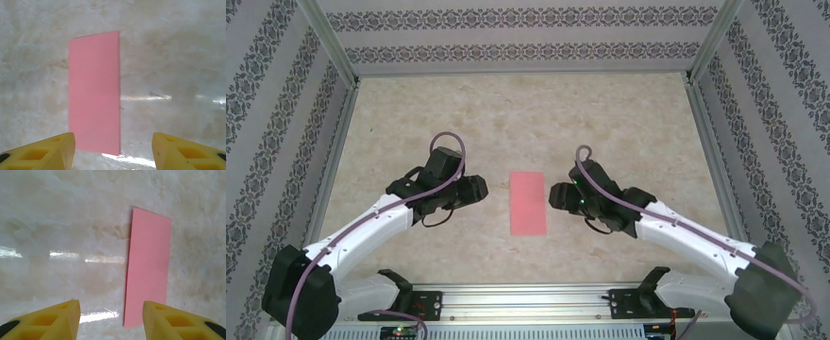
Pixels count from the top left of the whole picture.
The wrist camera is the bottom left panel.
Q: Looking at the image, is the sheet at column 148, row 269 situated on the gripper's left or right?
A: right
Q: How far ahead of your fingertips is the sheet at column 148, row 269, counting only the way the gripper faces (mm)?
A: 139
